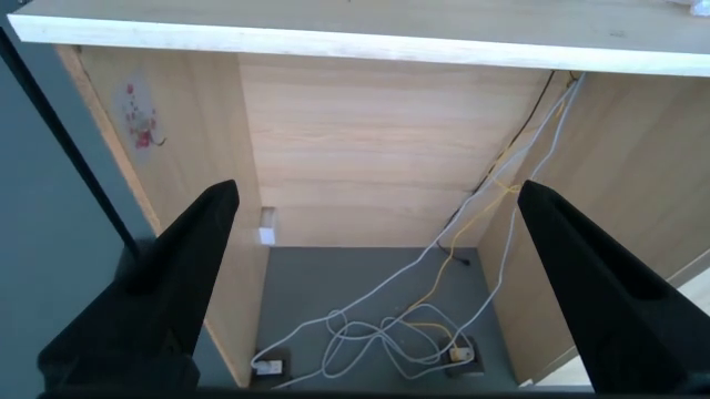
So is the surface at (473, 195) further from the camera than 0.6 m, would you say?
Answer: yes
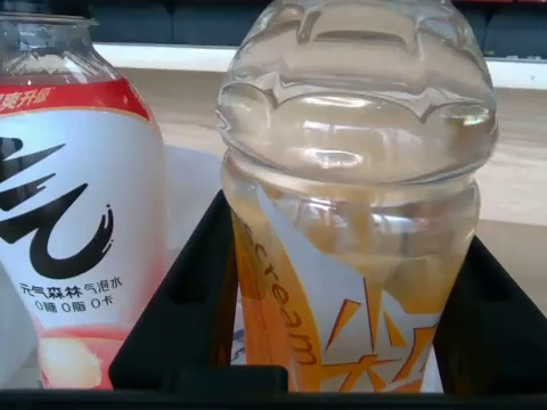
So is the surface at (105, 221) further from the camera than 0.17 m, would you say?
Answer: no
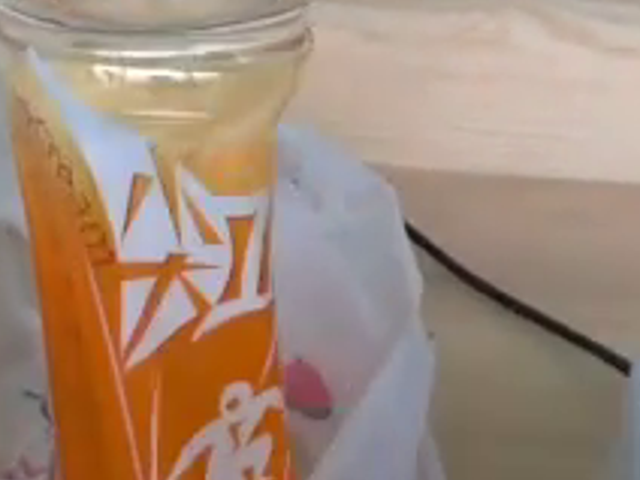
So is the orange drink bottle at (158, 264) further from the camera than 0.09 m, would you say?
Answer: yes
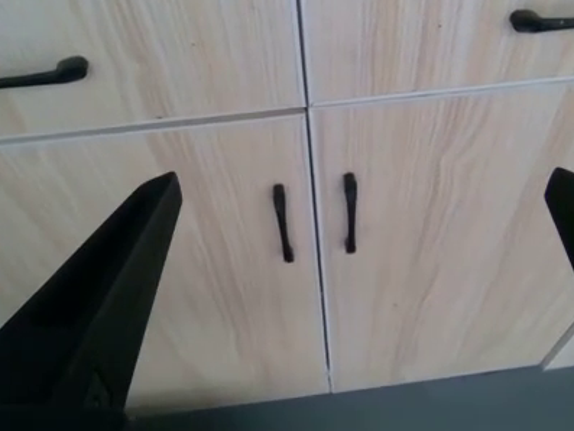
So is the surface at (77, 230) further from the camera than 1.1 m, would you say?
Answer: no
